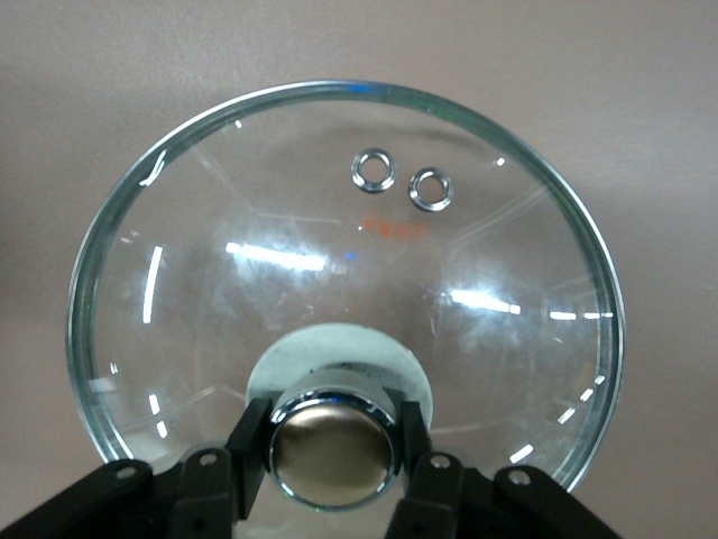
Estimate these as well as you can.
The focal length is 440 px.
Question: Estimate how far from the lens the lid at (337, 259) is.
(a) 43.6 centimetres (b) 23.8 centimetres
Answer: b

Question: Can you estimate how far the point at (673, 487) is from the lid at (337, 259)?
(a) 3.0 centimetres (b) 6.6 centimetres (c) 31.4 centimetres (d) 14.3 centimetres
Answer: c

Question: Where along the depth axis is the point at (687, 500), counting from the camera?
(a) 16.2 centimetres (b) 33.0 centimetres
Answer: b

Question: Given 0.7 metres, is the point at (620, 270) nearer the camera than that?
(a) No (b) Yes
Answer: b

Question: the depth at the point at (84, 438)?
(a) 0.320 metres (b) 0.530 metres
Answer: a

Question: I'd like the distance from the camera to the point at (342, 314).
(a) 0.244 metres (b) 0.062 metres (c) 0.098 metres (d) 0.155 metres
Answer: a

